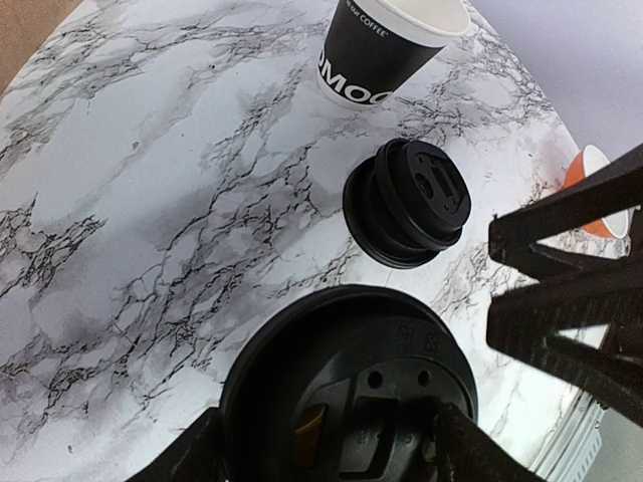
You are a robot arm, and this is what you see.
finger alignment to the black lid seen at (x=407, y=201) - 4.9 centimetres right, then 2.6 centimetres up
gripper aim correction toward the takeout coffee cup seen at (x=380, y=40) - 3.1 centimetres right, then 12.7 centimetres up
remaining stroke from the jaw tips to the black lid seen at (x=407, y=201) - 14.1 centimetres
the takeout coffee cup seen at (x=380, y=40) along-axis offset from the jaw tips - 15.5 centimetres
